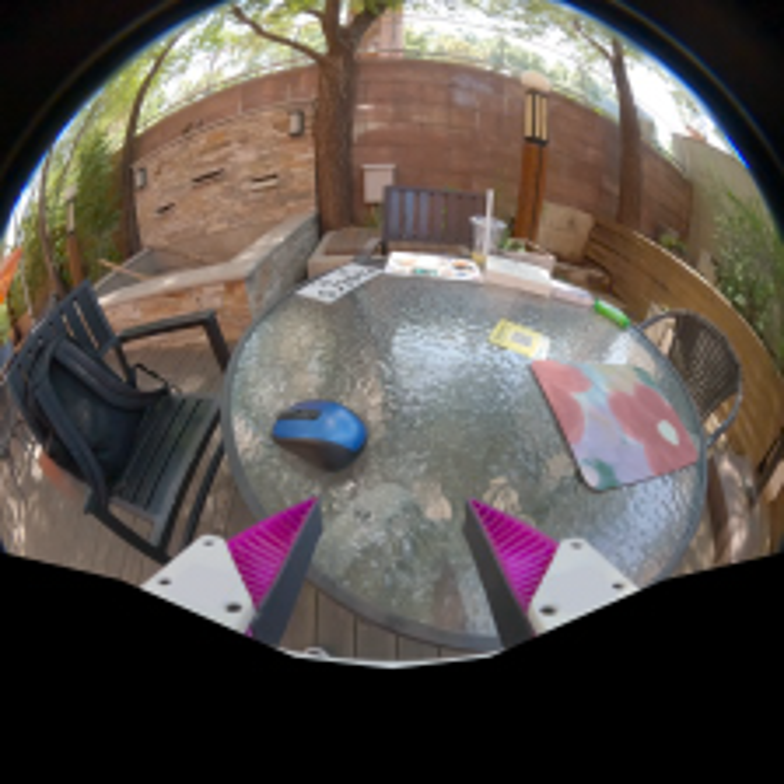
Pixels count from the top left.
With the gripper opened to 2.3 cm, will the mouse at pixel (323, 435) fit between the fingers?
No

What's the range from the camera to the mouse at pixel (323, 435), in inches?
10.0 in

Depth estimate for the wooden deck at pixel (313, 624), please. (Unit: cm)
72.1 cm

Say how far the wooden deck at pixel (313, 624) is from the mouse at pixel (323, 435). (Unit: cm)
85.7 cm

